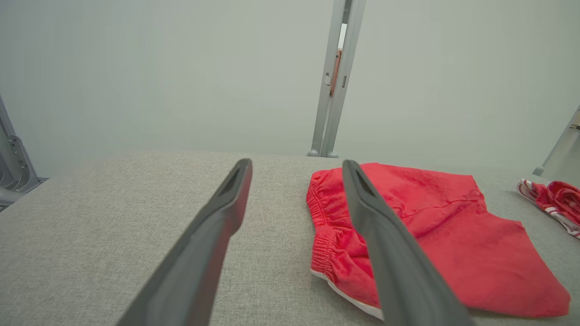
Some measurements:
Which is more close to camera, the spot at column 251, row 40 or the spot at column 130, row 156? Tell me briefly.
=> Closer: the spot at column 130, row 156
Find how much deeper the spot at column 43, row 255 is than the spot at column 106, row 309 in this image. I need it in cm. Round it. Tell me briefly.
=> by 4 cm
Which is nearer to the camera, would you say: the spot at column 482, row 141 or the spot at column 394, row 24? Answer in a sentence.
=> It's the spot at column 394, row 24.
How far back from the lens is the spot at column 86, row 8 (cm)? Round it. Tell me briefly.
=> About 55 cm from the camera.
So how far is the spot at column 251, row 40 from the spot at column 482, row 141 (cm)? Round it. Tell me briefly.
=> About 89 cm.
